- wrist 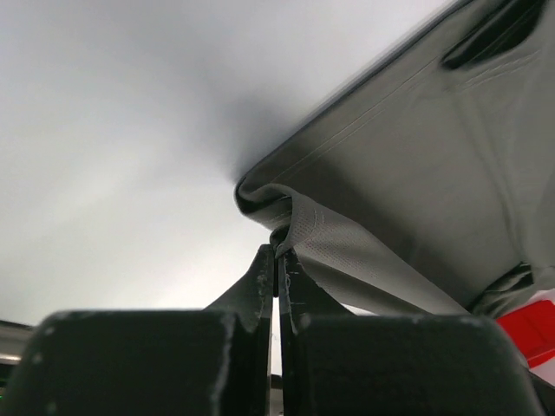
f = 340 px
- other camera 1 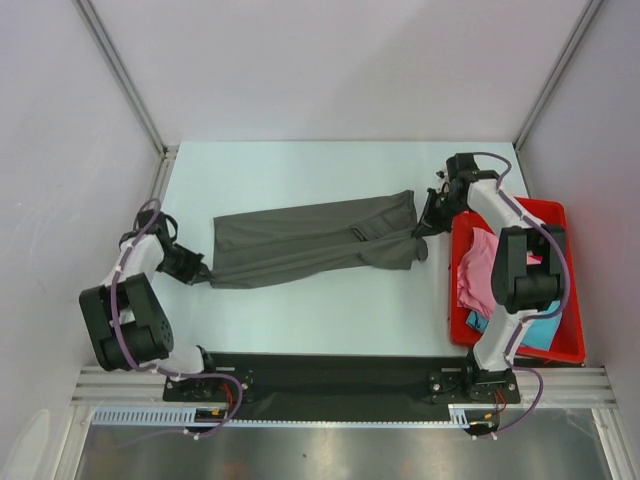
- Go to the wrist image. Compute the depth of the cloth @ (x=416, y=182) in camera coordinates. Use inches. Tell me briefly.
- Estimated at 8.9in.
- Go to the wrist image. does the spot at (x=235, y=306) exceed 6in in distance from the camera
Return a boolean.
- False
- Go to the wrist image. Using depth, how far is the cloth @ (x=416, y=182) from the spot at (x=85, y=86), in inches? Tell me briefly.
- approx 7.7in
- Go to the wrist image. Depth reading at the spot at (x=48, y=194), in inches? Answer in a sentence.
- It's roughly 6.0in from the lens.
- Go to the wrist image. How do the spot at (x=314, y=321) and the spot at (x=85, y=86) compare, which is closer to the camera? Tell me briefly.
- Should be the spot at (x=314, y=321).
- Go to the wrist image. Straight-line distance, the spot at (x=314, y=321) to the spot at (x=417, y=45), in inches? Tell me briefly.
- Straight line: 6.0in.
